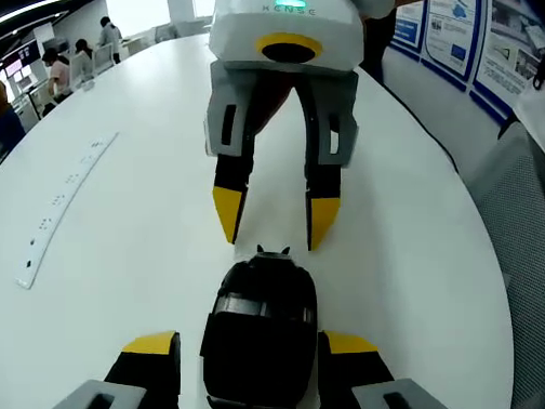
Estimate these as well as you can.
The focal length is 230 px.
### which one is more distant the point at column 339, row 231 or the tape measure at column 260, row 339
Format: JSON
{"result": "point at column 339, row 231"}

### Estimate, in the real 3D scene, the distance from the point at column 193, row 113 to the tape measure at column 260, row 339. [m] Format: JSON
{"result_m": 0.372}

### Tell me how far into the scene the point at column 194, row 387 sits, measured from the camera. [m] Format: JSON
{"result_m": 0.113}

### If I'm looking through this camera, how far away is the point at column 371, row 197, in m? Format: JSON
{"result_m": 0.233}

